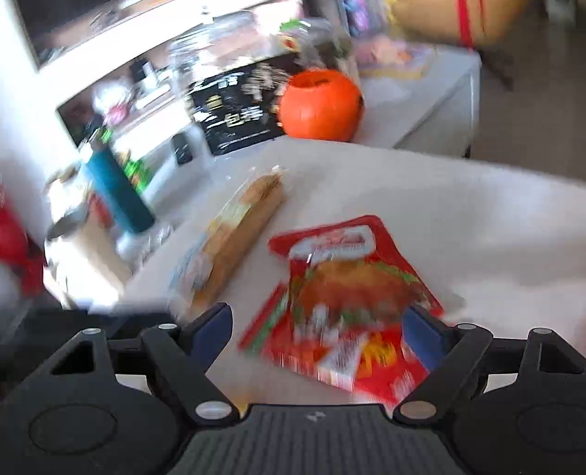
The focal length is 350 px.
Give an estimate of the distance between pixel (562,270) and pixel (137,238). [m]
0.618 metres
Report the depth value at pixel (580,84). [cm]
132.0 centimetres
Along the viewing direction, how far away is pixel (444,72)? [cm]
76.5 centimetres
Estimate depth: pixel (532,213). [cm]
24.6 centimetres
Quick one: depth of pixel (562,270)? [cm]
20.1 centimetres
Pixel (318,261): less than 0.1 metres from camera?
No
